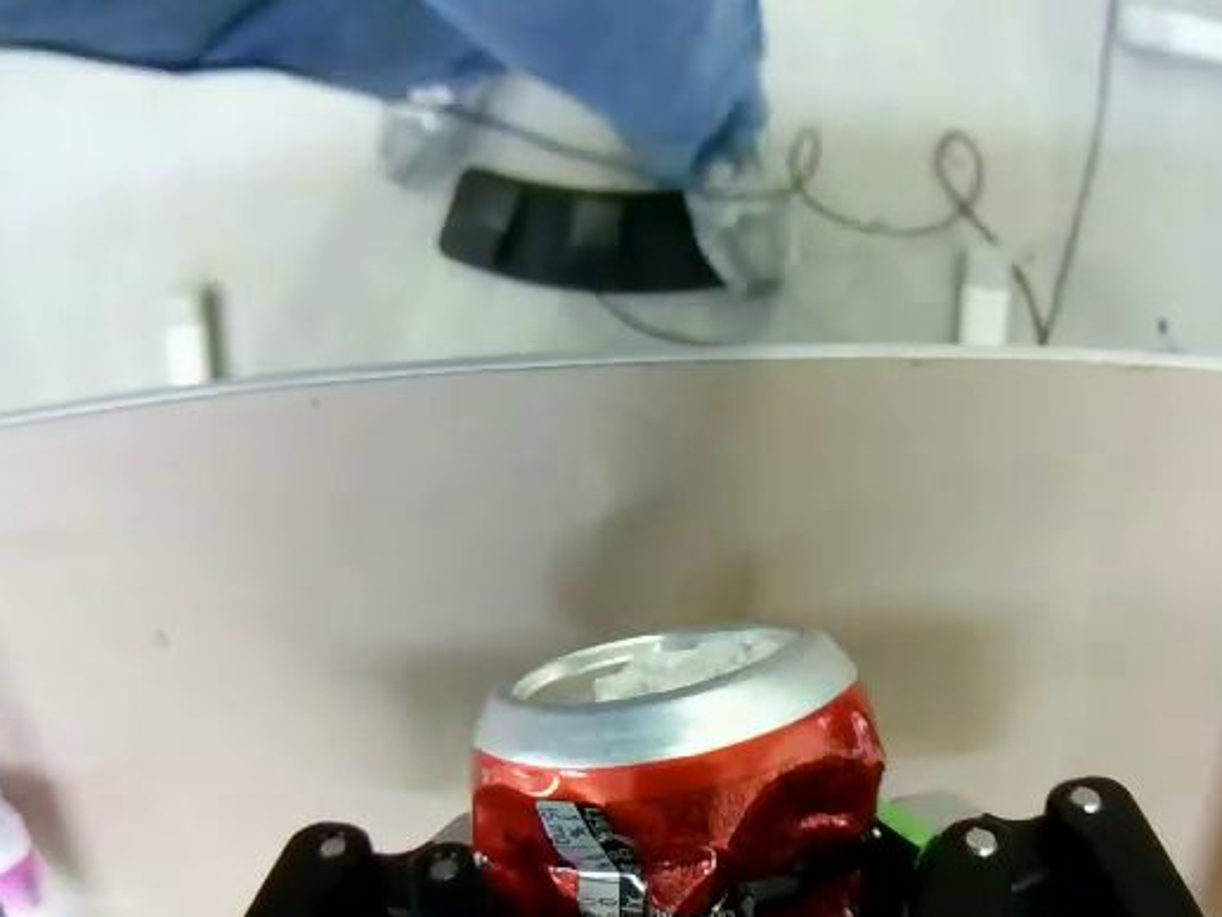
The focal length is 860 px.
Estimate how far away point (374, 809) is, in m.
0.158
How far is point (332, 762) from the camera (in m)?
0.155
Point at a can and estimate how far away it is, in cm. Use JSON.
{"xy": [674, 783], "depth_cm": 9.3}
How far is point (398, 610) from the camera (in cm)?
14.4
